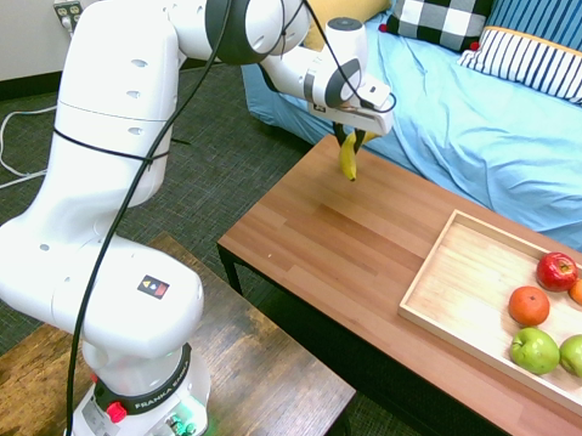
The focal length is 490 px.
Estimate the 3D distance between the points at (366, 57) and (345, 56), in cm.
7.7
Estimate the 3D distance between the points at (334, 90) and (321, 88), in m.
0.026
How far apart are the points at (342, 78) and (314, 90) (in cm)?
5.8
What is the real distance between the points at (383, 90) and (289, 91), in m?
0.210
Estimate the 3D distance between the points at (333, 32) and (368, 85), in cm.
15.4
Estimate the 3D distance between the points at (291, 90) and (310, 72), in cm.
5.5
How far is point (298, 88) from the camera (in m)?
0.916
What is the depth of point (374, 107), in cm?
100.7
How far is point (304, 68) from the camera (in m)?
0.903
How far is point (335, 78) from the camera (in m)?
0.882
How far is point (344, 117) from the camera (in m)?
1.094
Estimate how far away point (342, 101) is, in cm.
90.4
